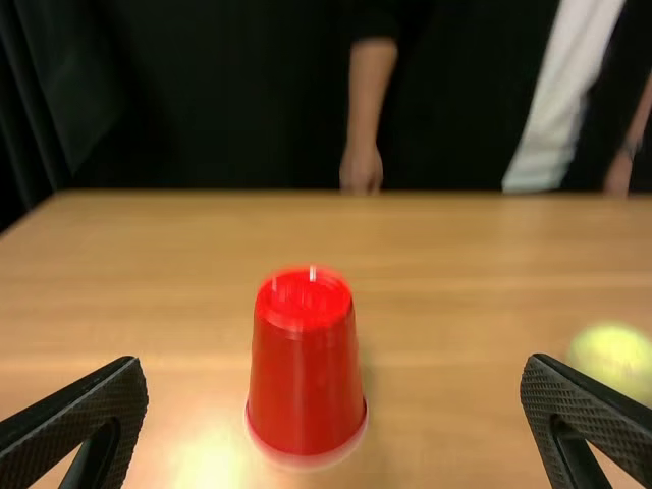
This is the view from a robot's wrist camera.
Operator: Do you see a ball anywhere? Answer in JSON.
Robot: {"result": true}
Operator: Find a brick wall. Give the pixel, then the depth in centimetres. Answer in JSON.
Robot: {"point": null, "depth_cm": null}
